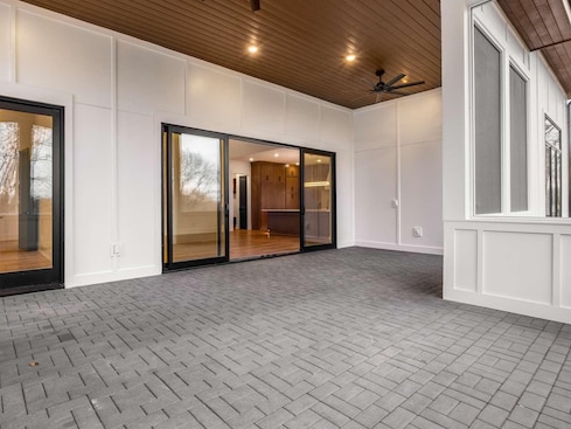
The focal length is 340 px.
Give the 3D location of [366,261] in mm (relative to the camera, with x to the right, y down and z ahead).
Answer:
(1447, 847, 6431)

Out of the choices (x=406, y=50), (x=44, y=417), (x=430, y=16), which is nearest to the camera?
(x=44, y=417)

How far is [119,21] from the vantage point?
166 inches

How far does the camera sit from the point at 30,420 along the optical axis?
62.3 inches

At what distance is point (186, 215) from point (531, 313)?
14.7 feet

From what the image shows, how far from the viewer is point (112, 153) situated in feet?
14.6

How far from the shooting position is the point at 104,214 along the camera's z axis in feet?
14.4

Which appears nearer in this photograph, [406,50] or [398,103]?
[406,50]

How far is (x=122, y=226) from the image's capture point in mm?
4565

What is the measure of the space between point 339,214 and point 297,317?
5301 millimetres

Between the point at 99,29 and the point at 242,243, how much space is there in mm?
5802

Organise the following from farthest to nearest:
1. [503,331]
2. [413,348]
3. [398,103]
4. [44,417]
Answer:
[398,103], [503,331], [413,348], [44,417]

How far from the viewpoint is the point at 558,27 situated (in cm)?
458

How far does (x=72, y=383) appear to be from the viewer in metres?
1.92

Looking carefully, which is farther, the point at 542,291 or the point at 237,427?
the point at 542,291

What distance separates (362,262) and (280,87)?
3.85m

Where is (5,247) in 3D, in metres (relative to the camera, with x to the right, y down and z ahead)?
(-3.32, 0.39, 3.68)

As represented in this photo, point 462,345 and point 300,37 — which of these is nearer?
point 462,345

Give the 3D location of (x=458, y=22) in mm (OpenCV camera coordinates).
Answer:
(1886, -2124, 3871)

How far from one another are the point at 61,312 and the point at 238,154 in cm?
899

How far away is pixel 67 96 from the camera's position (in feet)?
13.2

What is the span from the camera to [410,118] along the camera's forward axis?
7.68 meters

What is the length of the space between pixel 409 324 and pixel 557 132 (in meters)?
3.57
